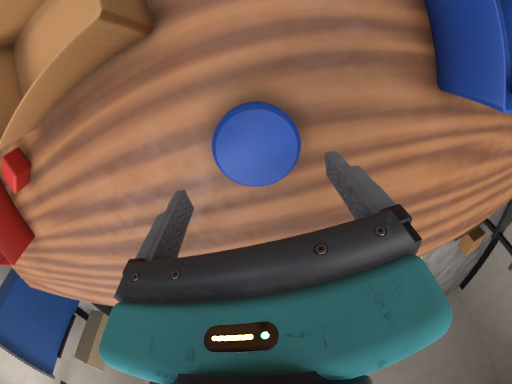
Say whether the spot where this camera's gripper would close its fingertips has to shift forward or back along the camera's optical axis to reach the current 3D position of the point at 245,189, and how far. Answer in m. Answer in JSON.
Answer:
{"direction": "forward", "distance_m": 0.089}

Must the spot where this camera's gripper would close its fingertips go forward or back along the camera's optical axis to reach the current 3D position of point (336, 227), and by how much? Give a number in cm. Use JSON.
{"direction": "back", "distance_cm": 9.0}

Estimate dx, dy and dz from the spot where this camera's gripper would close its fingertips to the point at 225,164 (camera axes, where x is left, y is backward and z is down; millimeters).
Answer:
(30, -45, -20)

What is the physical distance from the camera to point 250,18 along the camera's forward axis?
14.0cm

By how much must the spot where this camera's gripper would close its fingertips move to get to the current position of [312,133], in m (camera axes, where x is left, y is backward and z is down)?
(-0.062, -0.054, -0.056)

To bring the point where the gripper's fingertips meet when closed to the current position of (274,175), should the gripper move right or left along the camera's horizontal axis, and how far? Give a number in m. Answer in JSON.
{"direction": "right", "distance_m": 0.020}

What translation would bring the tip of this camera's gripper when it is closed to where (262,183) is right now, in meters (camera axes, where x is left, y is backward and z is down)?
(-0.008, -0.058, -0.001)

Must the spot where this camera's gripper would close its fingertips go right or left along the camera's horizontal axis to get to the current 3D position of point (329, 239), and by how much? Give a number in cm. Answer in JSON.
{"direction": "right", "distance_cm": 2.4}

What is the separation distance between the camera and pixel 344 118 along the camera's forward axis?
0.196m

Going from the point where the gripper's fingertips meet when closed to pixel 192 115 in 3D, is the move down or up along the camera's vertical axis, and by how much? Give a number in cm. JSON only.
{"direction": "up", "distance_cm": 7.2}

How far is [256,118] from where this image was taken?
0.174 m

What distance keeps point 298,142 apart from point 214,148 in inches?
3.24

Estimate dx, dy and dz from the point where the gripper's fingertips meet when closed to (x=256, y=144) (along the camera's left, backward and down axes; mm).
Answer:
(-1, -35, -38)

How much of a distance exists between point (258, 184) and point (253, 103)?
8.3 cm

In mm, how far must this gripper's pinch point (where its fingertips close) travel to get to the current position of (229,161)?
55

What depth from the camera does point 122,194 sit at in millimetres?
240

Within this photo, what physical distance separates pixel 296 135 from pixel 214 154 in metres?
0.082

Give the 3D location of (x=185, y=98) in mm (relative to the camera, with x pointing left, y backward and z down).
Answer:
(72, -182, -96)

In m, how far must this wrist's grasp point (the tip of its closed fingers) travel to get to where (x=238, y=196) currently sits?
0.098

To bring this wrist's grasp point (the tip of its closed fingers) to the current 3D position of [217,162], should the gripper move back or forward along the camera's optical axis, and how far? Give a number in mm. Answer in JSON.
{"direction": "forward", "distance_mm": 46}
